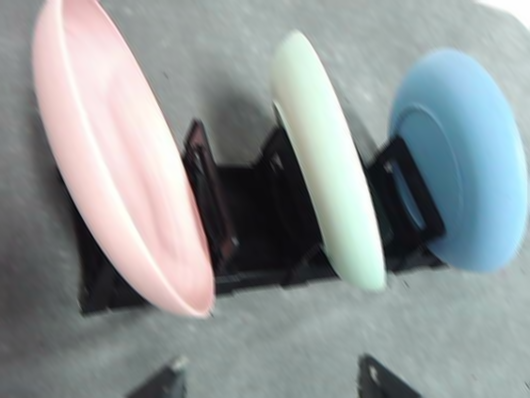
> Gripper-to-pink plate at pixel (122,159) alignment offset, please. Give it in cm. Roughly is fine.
10cm to the left; 2cm up
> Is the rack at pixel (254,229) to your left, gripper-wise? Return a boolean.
true
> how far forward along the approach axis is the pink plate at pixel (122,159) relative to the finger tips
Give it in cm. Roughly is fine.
21cm
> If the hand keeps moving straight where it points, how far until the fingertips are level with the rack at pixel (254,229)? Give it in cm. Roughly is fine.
29cm
